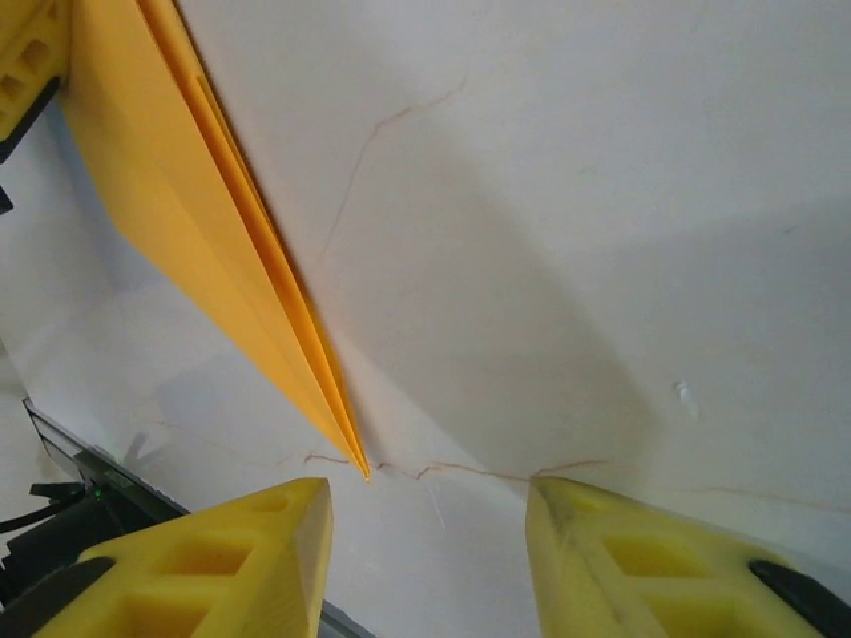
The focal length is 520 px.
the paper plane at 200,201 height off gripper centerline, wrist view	Up: 3.9 cm
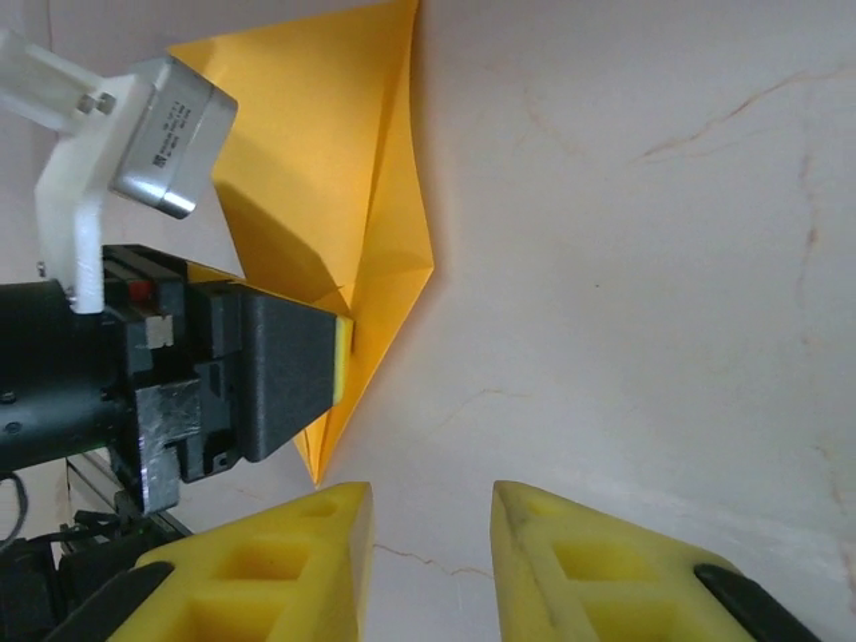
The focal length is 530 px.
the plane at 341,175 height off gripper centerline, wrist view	Up: 2.9 cm
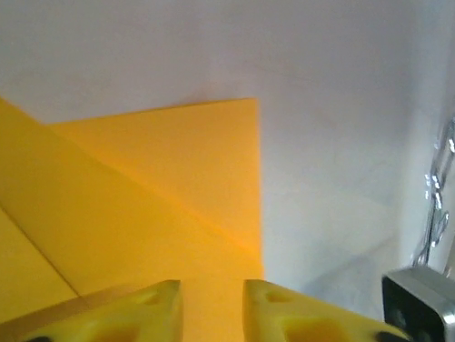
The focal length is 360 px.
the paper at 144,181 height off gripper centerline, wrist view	Up: 2.3 cm
